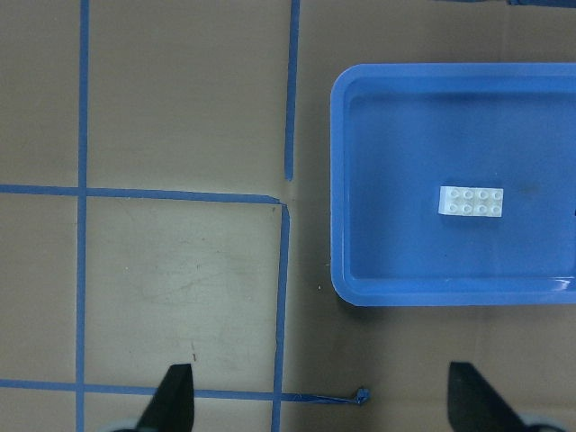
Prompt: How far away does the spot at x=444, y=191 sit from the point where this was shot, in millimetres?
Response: 476 millimetres

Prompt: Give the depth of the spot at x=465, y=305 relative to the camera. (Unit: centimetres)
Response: 50.0 centimetres

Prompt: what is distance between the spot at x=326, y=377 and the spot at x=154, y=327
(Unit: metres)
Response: 0.217 metres

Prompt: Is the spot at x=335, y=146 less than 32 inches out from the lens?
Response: yes

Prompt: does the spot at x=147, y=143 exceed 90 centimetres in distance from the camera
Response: no

